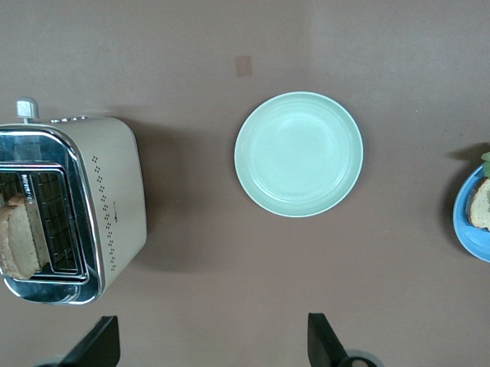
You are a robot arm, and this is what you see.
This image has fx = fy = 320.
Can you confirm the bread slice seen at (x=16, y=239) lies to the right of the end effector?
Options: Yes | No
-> No
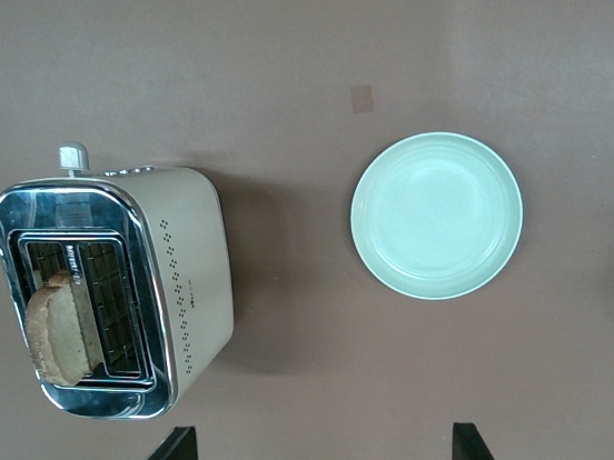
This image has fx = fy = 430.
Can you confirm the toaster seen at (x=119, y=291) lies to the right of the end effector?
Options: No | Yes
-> No
